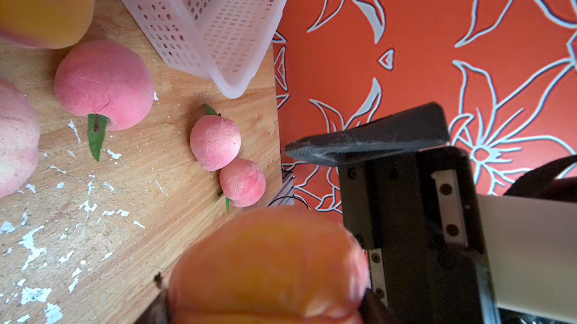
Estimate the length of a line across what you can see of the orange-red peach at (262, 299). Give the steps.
True size ≈ 6.0 cm
Endpoints: (169, 299), (362, 299)
Apparent size = 362 - 169 = 193 px
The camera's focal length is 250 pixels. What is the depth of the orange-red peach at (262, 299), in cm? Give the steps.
Distance from the camera = focal length × true size / apparent size = 250 × 6.0 / 193 = 7.8 cm
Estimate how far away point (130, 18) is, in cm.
28.5
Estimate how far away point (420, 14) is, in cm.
53.5
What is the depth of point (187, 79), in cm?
37.0
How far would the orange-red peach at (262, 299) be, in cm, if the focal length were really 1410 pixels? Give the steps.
Distance from the camera = focal length × true size / apparent size = 1410 × 6.0 / 193 = 43.8 cm
